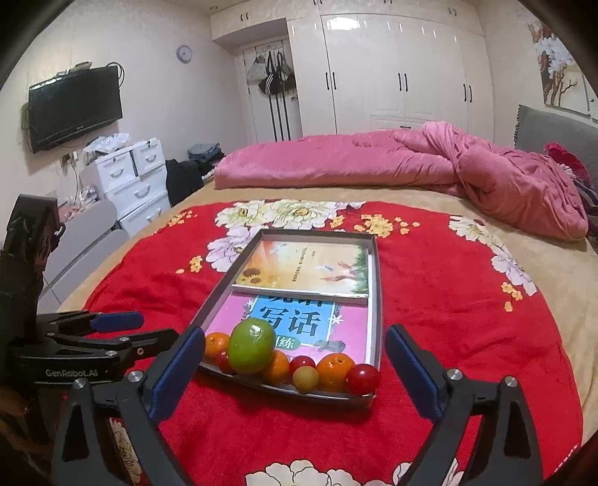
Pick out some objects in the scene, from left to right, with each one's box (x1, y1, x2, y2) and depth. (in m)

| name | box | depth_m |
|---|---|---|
| red floral blanket | [87, 200, 582, 486] | 0.274 |
| white drawer cabinet | [104, 165, 167, 219] | 1.109 |
| white drawer cabinet | [120, 191, 170, 237] | 1.218 |
| white drawer cabinet | [132, 138, 165, 175] | 1.183 |
| pink book | [206, 292, 373, 364] | 0.278 |
| red tomato | [216, 350, 237, 375] | 0.204 |
| green fruit | [228, 318, 276, 374] | 0.189 |
| red tomato | [289, 356, 316, 377] | 0.216 |
| red tomato | [345, 364, 380, 396] | 0.167 |
| white drawer cabinet | [370, 116, 423, 131] | 2.096 |

